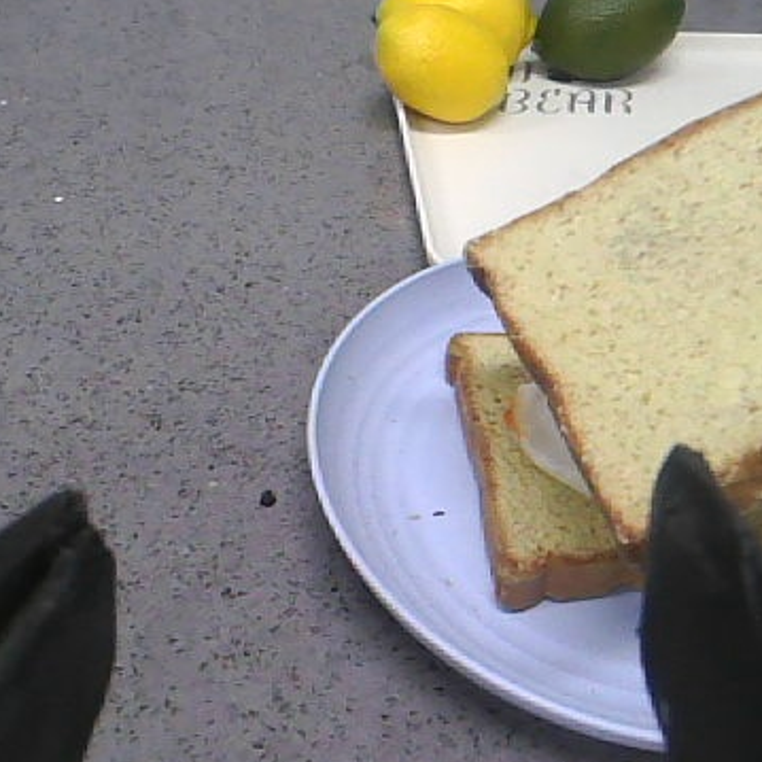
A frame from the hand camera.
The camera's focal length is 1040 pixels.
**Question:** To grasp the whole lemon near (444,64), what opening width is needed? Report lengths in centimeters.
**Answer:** 7.5

